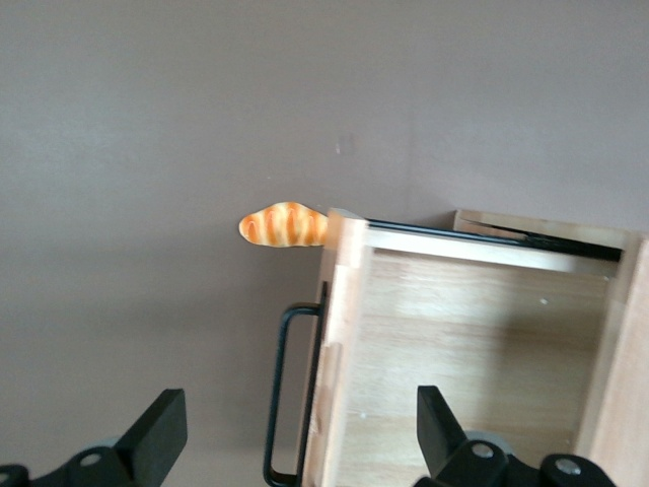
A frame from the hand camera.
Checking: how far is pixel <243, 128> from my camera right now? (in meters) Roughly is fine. 0.55
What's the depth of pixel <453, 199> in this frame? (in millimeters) 587
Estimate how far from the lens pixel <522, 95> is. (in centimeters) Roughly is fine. 57
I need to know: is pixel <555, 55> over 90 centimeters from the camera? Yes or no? no
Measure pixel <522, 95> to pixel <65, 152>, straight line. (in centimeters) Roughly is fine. 65
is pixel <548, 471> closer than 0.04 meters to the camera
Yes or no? no
